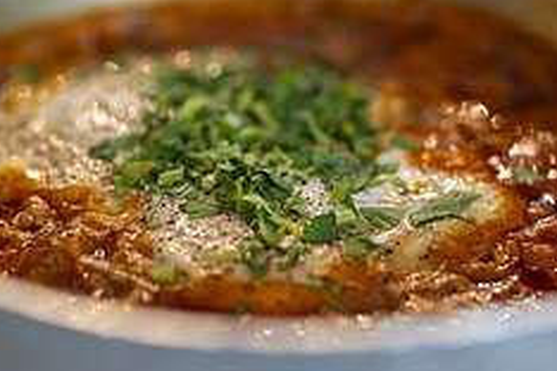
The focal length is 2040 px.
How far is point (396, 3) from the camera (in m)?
0.471
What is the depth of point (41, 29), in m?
0.458
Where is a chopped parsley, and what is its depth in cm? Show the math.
Position in the image: (267, 158)
Opposite edges: (91, 148), (467, 210)
Size in the image = √((467 − 91)² + (210 − 148)²) = 381 px
True size ≈ 7.4 cm
Distance = focal length × true size / size in the image = 2040 × 7.4 / 381 = 39.6 cm
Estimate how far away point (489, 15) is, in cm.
46.1
